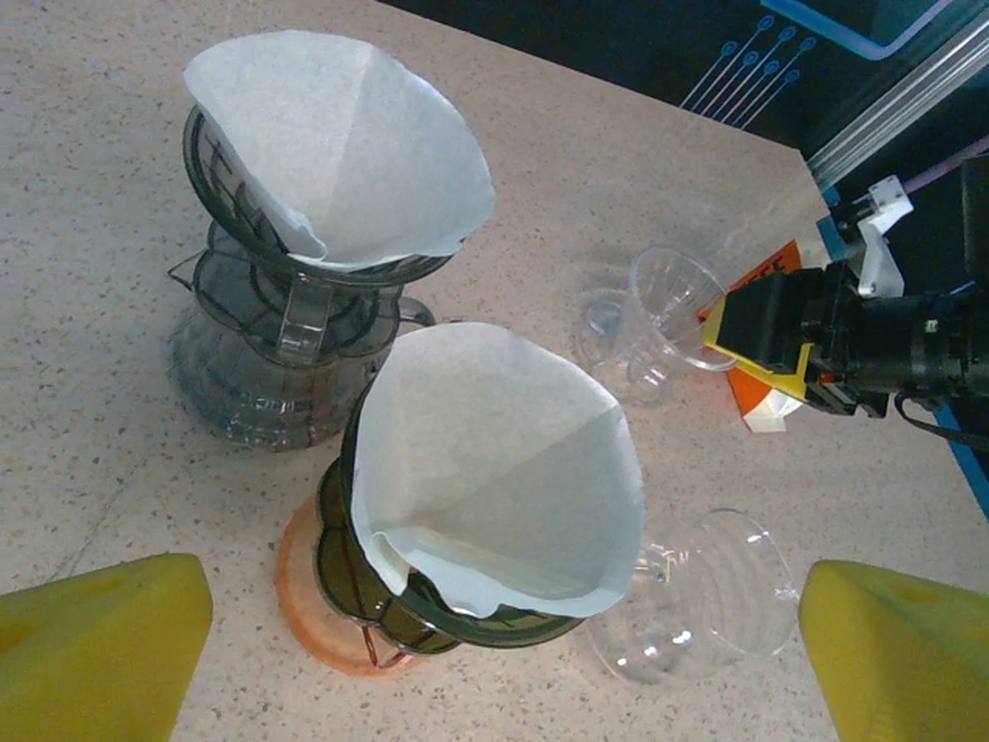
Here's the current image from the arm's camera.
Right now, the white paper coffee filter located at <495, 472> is 14.9 cm from the gripper tips.
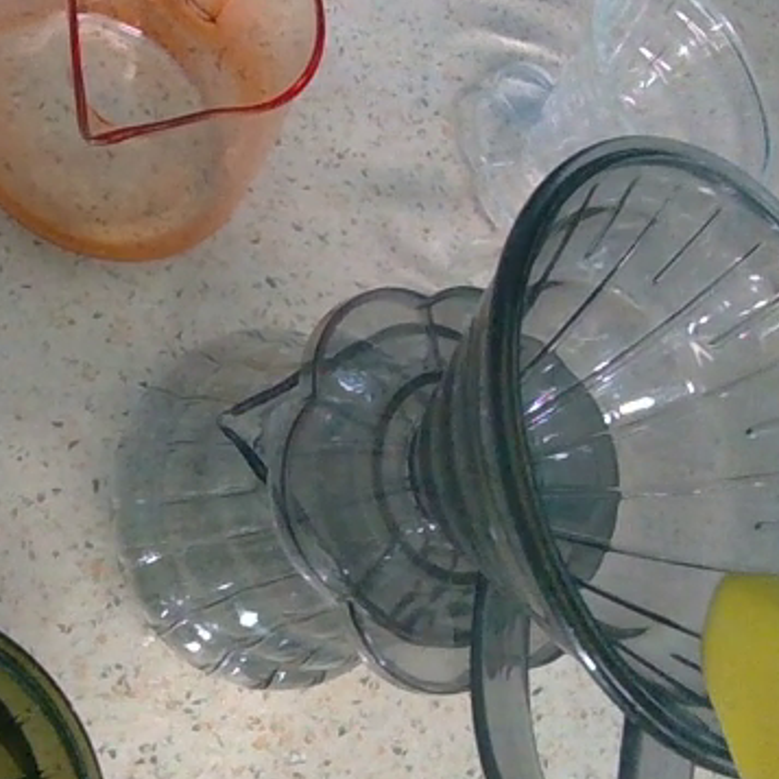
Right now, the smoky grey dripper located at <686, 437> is 13.3 cm from the gripper tips.
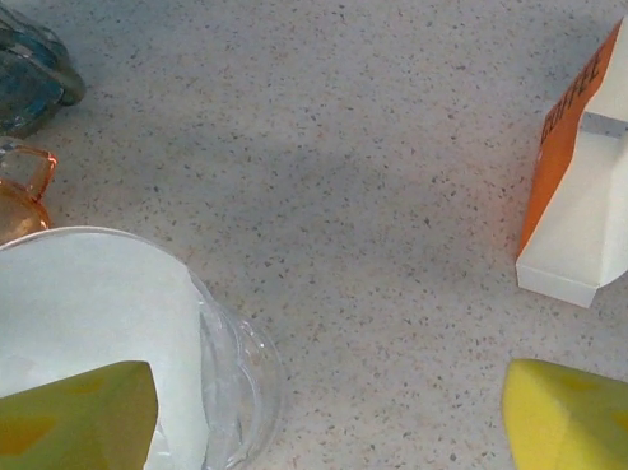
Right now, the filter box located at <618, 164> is 32.9 cm from the gripper tips.
